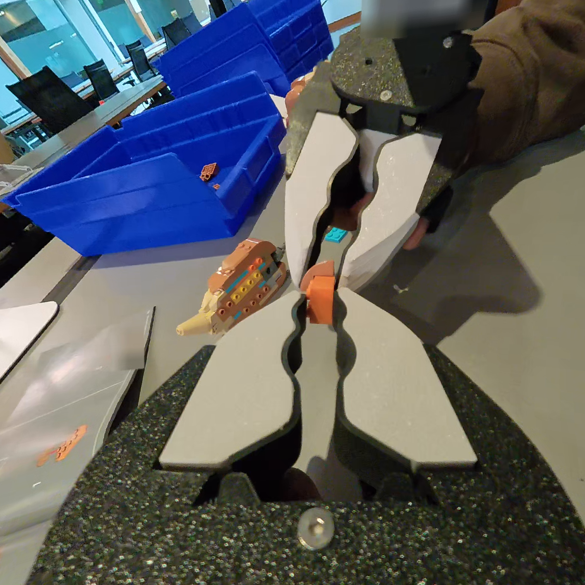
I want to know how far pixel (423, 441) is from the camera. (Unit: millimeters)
62mm.

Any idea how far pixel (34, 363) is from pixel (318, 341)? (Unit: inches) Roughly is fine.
12in.

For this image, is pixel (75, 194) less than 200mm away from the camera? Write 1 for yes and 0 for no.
0

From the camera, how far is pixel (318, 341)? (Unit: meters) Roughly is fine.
0.22m.

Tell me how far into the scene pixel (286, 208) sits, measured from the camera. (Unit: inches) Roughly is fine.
7in.

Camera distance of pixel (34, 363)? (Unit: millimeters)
338mm.

